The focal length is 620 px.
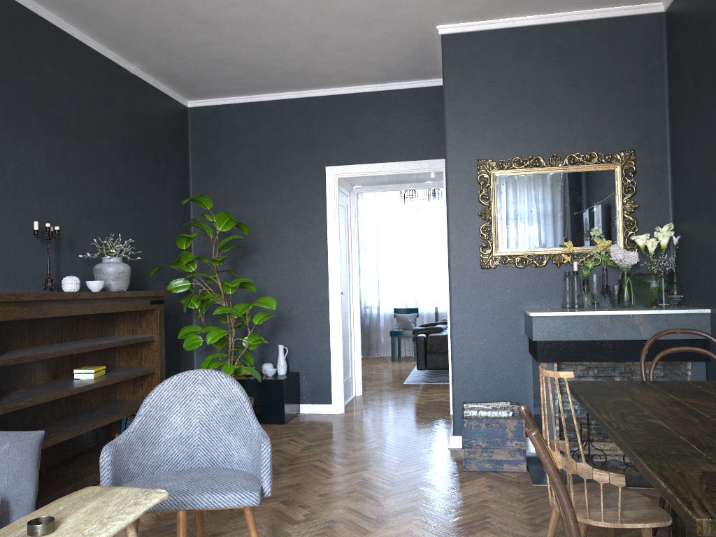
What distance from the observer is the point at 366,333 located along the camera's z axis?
10310 mm

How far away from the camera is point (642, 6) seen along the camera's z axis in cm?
417

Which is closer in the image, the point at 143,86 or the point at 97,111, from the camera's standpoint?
the point at 97,111

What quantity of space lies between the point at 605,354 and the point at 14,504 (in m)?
3.10

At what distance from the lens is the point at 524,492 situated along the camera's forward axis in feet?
11.2

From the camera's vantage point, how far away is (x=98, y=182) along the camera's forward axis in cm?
453

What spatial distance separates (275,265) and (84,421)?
2.42 meters

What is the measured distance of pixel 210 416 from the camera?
2655mm

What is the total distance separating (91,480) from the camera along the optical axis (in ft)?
12.0

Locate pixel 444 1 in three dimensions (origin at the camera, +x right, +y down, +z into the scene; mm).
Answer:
(563, -1805, 4045)

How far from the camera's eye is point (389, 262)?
10241 millimetres

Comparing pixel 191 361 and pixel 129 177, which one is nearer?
pixel 129 177

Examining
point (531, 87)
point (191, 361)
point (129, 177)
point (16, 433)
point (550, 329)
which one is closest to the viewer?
point (16, 433)

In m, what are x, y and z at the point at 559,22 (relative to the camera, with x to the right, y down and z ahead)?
(1.39, -1.77, 4.29)

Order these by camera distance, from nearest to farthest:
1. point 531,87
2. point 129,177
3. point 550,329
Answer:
point 550,329, point 531,87, point 129,177

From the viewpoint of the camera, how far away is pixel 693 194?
3.76 m

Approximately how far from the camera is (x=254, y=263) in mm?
5883

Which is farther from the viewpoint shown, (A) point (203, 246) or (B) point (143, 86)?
(A) point (203, 246)

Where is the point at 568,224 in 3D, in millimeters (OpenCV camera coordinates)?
(1442, -373, 4255)

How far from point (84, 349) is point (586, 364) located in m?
3.22

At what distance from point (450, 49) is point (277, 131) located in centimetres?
203

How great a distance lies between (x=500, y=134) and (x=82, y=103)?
296 centimetres

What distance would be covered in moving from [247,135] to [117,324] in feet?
7.42
